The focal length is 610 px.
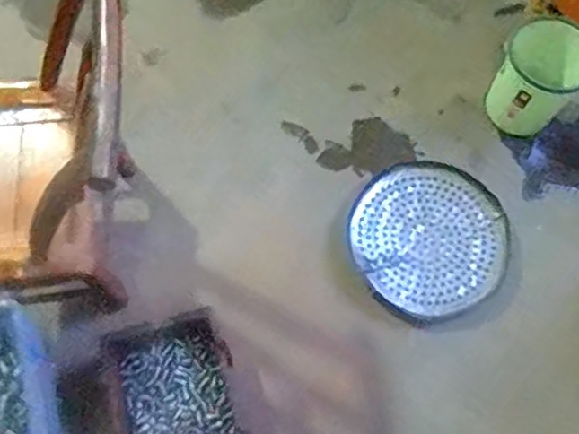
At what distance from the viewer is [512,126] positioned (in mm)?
1555

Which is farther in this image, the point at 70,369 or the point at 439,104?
the point at 439,104

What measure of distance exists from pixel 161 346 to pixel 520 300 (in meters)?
0.832

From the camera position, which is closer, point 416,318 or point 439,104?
point 416,318

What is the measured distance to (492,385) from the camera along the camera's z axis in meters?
1.399

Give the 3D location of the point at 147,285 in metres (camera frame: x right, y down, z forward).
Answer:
(-0.332, 0.161, 1.435)

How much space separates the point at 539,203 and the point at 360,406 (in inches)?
26.37

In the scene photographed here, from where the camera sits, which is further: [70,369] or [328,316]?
[328,316]

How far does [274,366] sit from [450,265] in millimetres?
486

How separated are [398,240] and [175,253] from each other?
537 millimetres

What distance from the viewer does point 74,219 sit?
3.635 ft

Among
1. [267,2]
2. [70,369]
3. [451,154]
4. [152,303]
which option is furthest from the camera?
[267,2]

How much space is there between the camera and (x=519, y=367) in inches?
55.51

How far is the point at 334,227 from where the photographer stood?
4.958 ft

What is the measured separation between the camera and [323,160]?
62.27 inches

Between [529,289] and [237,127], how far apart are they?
33.06 inches

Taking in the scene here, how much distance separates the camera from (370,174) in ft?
5.098

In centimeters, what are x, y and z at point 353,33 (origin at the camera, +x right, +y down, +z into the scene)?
(18.5, -53.2, 177.8)

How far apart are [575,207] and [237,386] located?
940 mm

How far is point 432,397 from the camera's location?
4.627 ft

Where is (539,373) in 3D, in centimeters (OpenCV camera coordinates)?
(57.4, 35.9, 140.6)

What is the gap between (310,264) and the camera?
1.501m

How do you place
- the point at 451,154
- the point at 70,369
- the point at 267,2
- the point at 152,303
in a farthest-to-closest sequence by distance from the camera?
the point at 267,2
the point at 451,154
the point at 152,303
the point at 70,369
